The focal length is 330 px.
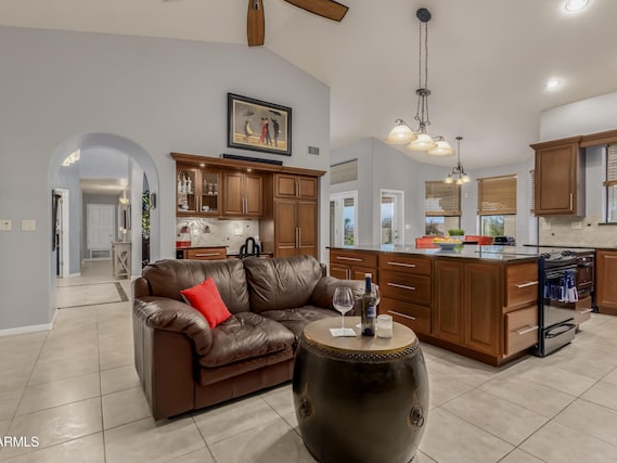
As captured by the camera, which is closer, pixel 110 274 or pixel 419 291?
pixel 419 291

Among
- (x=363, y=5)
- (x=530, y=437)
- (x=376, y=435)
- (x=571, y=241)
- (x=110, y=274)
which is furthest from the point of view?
(x=110, y=274)

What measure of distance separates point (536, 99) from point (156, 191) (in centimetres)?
594

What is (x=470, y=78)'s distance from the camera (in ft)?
16.5

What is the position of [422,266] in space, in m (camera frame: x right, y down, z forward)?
(1.12, 0.34, 3.27)

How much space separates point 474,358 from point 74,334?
13.8 ft

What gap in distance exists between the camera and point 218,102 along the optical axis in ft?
16.6

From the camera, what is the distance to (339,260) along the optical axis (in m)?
4.36

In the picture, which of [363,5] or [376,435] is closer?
[376,435]

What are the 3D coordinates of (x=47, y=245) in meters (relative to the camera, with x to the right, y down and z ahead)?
(-3.12, 0.17, 3.96)

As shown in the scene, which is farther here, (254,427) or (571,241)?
(571,241)

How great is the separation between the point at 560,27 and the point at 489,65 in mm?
921

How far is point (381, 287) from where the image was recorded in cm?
374

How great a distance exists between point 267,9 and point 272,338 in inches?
172

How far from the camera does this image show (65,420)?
207 centimetres

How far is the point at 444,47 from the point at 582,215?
3323 millimetres

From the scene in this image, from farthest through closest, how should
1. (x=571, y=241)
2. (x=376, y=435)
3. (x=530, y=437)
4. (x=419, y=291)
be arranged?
(x=571, y=241) > (x=419, y=291) > (x=530, y=437) > (x=376, y=435)

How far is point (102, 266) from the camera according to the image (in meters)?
10.6

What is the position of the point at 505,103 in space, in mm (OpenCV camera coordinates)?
(3287, -2128, 5529)

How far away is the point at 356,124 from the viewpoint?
726 centimetres

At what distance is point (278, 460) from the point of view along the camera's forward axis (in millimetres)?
1692

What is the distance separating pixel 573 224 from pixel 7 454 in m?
6.84

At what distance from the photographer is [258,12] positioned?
11.8ft
